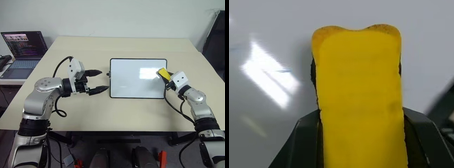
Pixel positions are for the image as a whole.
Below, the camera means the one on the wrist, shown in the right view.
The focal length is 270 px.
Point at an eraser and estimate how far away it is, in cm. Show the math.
Location: (363, 137)
Opposite edges: (322, 128), (403, 122)
Size in the image = √((403 − 322)² + (128 − 122)²) = 81 px
Actual size ≈ 2.5 cm
Depth = focal length × actual size ÷ size in the image = 270 × 2.5 ÷ 81 = 8.3 cm
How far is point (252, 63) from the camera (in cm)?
11.2
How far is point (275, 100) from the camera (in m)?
0.109
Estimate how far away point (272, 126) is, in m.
0.106
